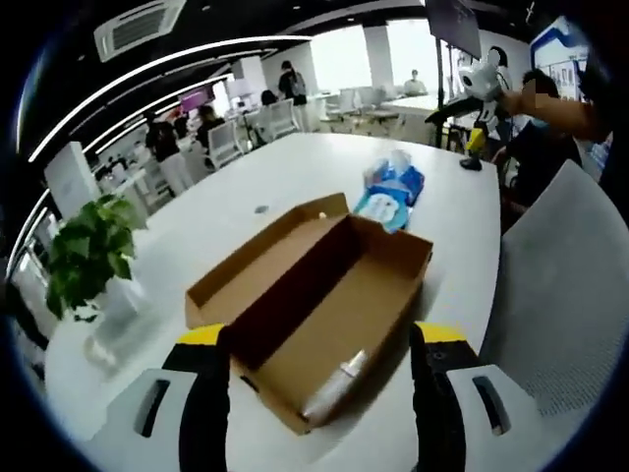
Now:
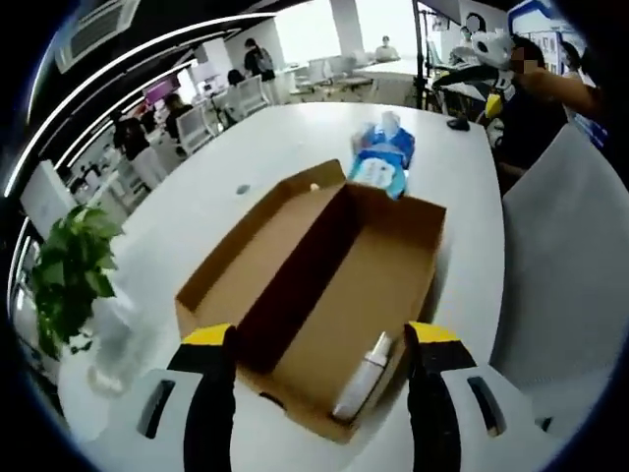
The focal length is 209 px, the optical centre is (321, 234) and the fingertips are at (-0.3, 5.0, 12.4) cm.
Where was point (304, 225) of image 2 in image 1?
[306, 247]
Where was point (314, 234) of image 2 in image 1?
[311, 257]
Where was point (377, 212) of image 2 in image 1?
[375, 243]
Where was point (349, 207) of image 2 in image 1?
[350, 237]
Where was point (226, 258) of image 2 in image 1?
[236, 267]
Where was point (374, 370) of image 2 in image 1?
[347, 380]
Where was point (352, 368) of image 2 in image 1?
[328, 376]
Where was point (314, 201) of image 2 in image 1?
[319, 227]
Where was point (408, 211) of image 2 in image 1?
[399, 244]
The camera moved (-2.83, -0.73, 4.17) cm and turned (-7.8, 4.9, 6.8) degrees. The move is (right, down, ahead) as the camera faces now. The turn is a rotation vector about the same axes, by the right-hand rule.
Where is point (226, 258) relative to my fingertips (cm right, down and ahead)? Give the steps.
Match in image 1: (236, 267)
Lens distortion: small
With the camera's turn undone = (236, 267) rotated by (7.8, -4.9, -6.8) degrees = (219, 250)
Parallax in y = 250 - 258 = -8 px, too small to triangulate
Depth by eye ~ 32.9 cm
Right of the camera ~ -16.3 cm
Down from the camera ~ 4.0 cm
Offset = (right, down, depth) - fingertips = (-16.3, 4.0, 32.9) - (-0.3, 5.0, 12.4) = (-16.0, -1.0, 20.5) cm
Between the fingers? no
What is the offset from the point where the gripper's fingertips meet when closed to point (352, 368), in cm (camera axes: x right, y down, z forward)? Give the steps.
Match in image 1: (328, 376)
Lens distortion: too large to triangulate
Depth by eye ~ 21.9 cm
Right of the camera ~ 3.8 cm
Down from the camera ~ 16.6 cm
Offset = (right, down, depth) - fingertips = (3.8, 16.6, 21.9) - (-0.3, 5.0, 12.4) = (4.1, 11.6, 9.5) cm
Between the fingers? no
